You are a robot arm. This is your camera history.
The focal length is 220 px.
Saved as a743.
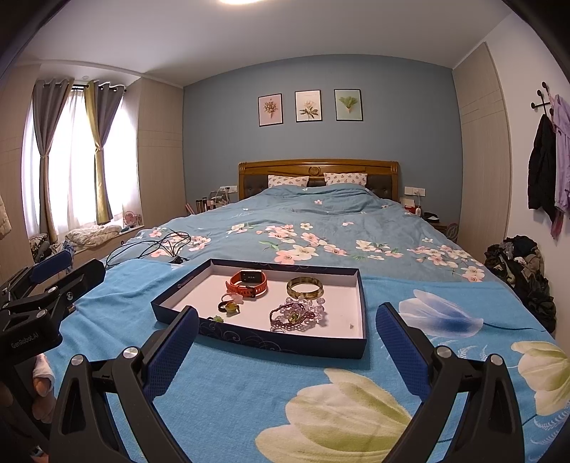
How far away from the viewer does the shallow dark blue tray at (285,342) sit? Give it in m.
It's 0.23 m away.
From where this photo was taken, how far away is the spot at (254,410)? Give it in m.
The depth is 0.16 m.
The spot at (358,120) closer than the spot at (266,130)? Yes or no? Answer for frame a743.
Yes
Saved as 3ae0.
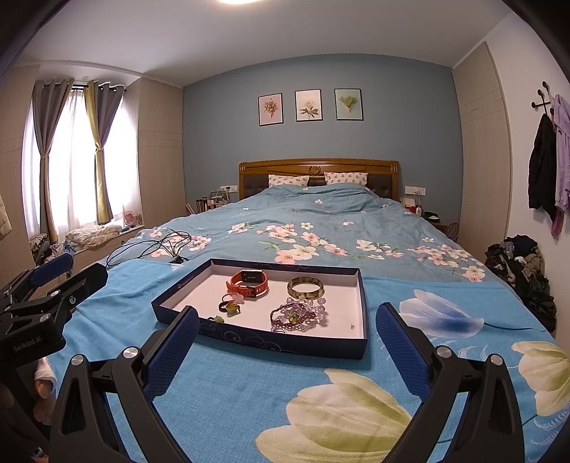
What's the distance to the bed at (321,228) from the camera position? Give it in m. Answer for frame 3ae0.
The depth is 1.03 m.
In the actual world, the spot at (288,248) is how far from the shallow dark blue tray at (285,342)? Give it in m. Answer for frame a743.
Close to 0.49 m.
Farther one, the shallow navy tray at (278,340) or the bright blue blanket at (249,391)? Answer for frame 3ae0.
I'd go with the shallow navy tray.
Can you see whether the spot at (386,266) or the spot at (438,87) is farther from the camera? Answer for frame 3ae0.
I think the spot at (438,87).
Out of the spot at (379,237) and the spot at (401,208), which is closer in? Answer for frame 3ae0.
the spot at (379,237)
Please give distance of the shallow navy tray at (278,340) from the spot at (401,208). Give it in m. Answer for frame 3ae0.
It's about 1.65 m.
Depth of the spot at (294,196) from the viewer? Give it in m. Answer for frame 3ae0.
1.95 m.
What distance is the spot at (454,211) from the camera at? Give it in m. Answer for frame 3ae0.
1.99 m, roughly.
